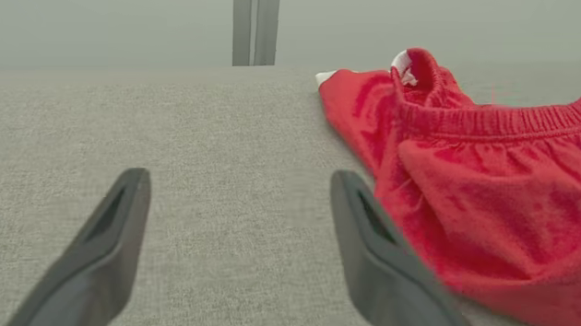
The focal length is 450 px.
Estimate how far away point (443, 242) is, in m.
0.228
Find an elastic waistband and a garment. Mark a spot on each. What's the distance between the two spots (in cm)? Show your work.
Elastic waistband: at (473, 121), depth ~ 23.6 cm
Garment: at (539, 199), depth ~ 20.1 cm
Difference across the image ~ 4.0 cm
Depth difference = 23.6 - 20.1 = 3.5 cm
Total distance = sqrt(difference across the image**2 + depth difference**2) = sqrt(4.0**2 + 3.5**2) = 5.3 cm
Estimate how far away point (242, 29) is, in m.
0.798
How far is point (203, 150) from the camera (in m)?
0.330
